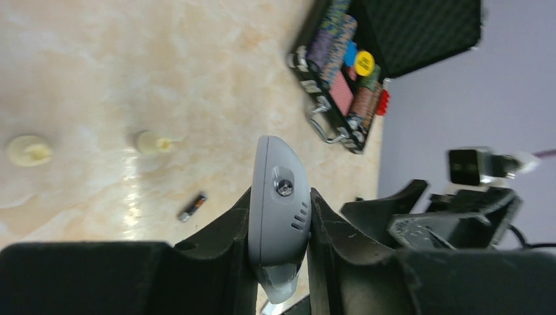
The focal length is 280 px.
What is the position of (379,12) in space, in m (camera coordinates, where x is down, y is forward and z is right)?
(-0.295, 0.574, 0.197)

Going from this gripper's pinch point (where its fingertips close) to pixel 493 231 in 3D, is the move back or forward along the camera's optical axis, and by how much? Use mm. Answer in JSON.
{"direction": "forward", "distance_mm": 87}

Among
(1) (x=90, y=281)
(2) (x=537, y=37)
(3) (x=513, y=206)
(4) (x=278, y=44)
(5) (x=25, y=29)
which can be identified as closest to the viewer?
(1) (x=90, y=281)

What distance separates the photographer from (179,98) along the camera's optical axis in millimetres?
319

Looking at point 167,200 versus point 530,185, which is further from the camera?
point 530,185

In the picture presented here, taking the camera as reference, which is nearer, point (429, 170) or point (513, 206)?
point (513, 206)

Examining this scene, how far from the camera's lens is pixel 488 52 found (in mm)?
697

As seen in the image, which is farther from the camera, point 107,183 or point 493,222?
point 107,183

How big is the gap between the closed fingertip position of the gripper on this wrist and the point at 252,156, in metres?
0.273

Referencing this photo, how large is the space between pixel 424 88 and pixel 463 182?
55.8cm

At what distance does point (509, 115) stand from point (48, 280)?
865 mm

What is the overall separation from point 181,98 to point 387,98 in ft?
2.010

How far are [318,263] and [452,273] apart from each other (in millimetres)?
56

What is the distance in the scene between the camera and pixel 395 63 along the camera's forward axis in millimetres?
674

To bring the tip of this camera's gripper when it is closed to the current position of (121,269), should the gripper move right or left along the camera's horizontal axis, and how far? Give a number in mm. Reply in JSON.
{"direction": "left", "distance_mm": 18}

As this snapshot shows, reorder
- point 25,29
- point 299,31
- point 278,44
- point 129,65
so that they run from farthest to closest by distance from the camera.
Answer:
point 299,31 → point 278,44 → point 129,65 → point 25,29

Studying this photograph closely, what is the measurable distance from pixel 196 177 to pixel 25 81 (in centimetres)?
18.0

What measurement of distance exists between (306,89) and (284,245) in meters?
0.419

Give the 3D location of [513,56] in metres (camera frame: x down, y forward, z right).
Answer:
(-0.241, 0.667, 0.549)

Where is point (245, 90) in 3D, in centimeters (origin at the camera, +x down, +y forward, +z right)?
(-9.4, 39.5, -5.2)

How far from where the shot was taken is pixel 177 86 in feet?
1.035

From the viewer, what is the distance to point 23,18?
214 mm

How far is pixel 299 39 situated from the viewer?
47.0cm

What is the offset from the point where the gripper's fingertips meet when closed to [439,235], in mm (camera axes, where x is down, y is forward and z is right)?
(45, 83, 130)

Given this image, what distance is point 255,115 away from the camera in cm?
41.5

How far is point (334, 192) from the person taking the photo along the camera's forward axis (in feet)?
2.052

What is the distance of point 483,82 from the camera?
0.703 metres
